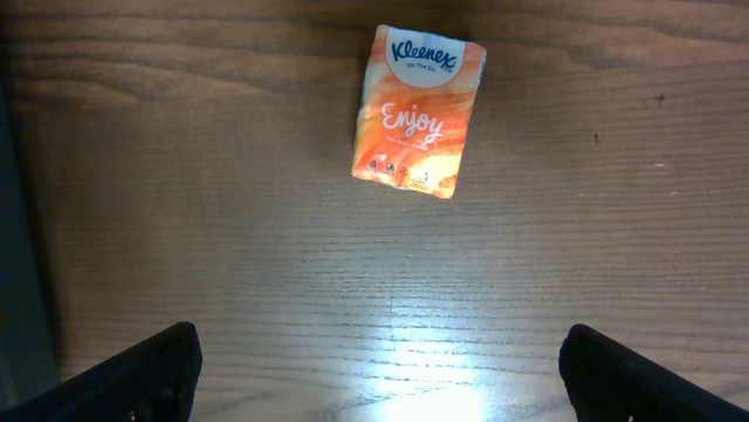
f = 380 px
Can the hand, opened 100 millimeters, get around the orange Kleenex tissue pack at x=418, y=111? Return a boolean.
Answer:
True
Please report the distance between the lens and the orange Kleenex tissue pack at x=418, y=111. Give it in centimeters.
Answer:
17.6 centimeters
